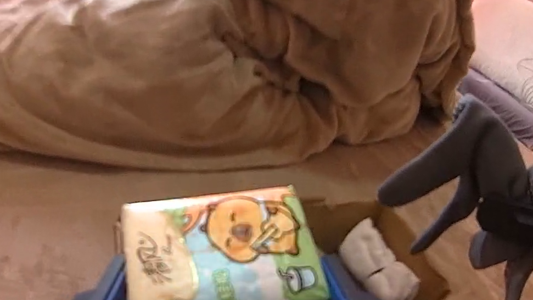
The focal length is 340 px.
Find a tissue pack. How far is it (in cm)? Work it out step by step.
Location: (221, 256)
Opposite edges: (126, 275), (318, 251)
Span in the image = √((318 - 126)² + (275 - 251)²) = 193 px
Real span ≈ 6.2 cm
Distance from the camera = focal length · real span / span in the image = 340 · 6.2 / 193 = 10.9 cm
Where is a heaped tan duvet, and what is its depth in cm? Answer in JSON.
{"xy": [170, 42], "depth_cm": 34.1}
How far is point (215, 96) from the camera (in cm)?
38.0
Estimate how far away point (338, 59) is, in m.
0.409
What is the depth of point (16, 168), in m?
0.363
